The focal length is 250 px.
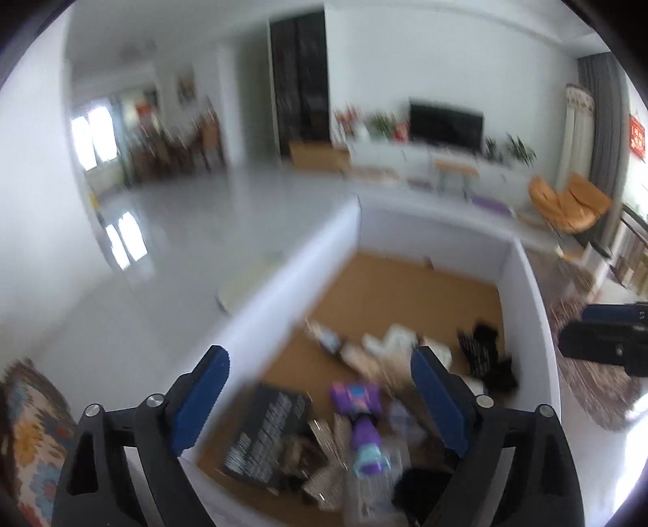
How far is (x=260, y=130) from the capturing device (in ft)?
11.763

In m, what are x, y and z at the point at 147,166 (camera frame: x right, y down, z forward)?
(-3.017, -2.080, 3.381)

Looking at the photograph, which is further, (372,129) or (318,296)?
(372,129)

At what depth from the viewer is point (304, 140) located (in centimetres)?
347.4

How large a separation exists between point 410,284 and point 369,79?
3.589m

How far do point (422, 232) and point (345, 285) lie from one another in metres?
0.162

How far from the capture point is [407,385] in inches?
9.22

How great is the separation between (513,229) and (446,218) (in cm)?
209.8

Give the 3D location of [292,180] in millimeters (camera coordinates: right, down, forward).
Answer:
(-289, -1167, 2689)

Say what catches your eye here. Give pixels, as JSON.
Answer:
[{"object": "dark printed carton", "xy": [267, 430]}, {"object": "white-walled box", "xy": [531, 308]}]

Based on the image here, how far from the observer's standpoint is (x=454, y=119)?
93.36 inches

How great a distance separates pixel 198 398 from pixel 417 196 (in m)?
2.583

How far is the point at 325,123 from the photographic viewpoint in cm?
320.0

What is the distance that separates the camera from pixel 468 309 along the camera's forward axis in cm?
31.7

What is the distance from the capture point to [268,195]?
7.668ft

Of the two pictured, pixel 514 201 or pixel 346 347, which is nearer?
pixel 346 347

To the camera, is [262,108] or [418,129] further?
[262,108]

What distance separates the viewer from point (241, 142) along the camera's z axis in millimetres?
3441
